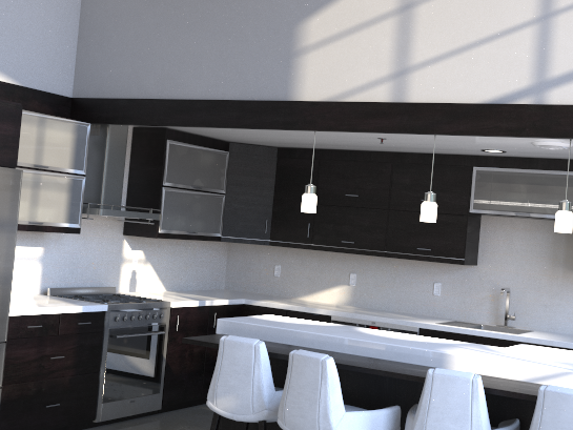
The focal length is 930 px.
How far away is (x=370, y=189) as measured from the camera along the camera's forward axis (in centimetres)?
810

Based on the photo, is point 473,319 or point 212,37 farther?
point 473,319

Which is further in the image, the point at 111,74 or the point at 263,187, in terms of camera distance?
the point at 263,187

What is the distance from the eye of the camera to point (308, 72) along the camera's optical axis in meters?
6.18

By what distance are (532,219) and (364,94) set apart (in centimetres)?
247

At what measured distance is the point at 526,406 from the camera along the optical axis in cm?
474

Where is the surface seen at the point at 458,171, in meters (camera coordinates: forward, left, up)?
(7.70, -1.44, 0.36)

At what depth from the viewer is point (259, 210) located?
8.57 meters

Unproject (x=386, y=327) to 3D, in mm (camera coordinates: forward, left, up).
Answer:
(7554, -813, -914)

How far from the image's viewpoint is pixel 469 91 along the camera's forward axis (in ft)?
18.4

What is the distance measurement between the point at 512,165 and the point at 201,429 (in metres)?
3.20

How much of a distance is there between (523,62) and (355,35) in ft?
3.74

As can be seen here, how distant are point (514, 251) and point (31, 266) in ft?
12.7

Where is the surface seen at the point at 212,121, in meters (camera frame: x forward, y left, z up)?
(6.51, 0.51, 0.65)

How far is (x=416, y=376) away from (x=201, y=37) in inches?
124

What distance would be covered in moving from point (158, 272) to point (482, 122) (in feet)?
12.4

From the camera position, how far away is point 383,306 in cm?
834

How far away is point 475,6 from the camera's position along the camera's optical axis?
18.4 ft

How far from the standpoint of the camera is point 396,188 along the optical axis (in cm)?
797

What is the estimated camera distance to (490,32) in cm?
555

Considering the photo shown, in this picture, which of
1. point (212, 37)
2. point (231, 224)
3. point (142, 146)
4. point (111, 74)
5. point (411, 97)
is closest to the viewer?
point (411, 97)

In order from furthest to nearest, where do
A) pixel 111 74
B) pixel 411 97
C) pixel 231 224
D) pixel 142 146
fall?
pixel 231 224 > pixel 142 146 > pixel 111 74 > pixel 411 97

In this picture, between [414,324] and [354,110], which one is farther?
[414,324]
